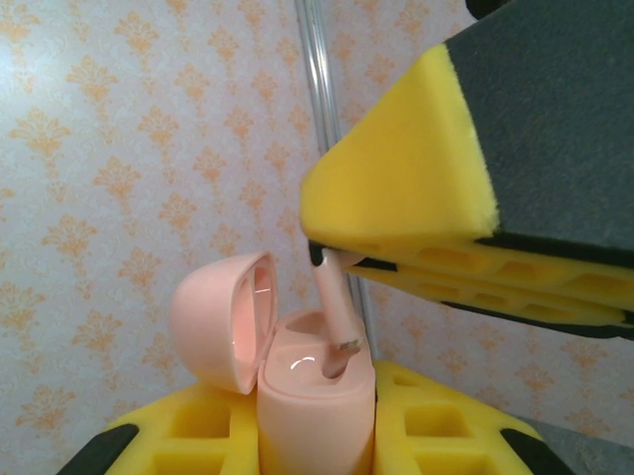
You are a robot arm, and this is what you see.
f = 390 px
Can you tell how far the spot at (533, 336) is from the camera (inches)?
25.2 inches.
Distance of the spot at (294, 100) relative to the spot at (533, 336) (inches)?
23.1 inches.
camera to the spot at (26, 180) distance pls
I need it in inches.
17.0 inches.
Tell me the distance between the camera and the spot at (294, 100). I need it in inches.
29.2 inches.
Let me know the depth of the spot at (159, 186). I need it in inches.
21.5 inches.
Would the spot at (161, 28) be more than 40 inches from the camera in this shot?
No.
